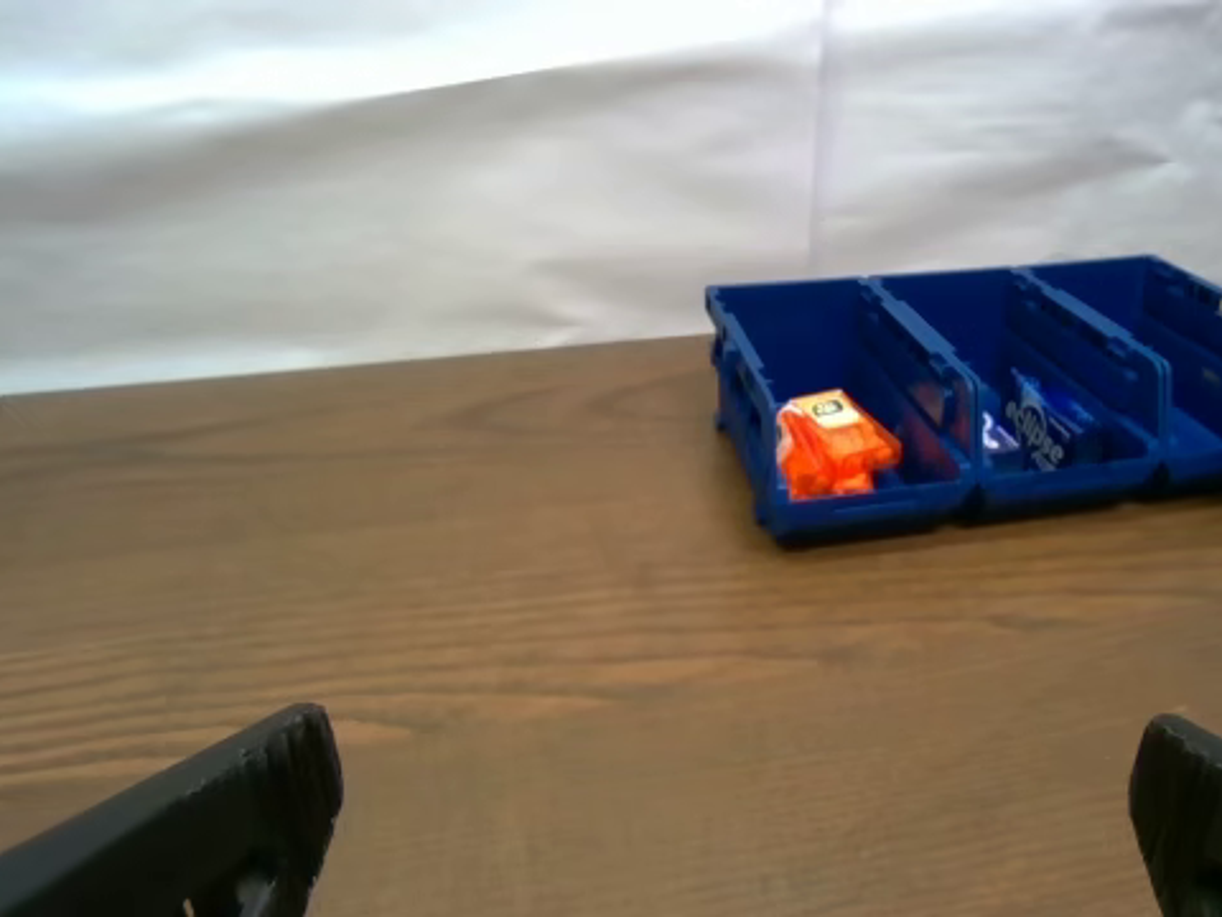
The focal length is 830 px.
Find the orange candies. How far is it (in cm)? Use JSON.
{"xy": [836, 441], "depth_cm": 41.0}
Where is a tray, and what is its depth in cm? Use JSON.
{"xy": [1017, 383], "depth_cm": 48.3}
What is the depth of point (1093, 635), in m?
0.353
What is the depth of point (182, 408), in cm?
53.0
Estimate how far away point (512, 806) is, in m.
0.284
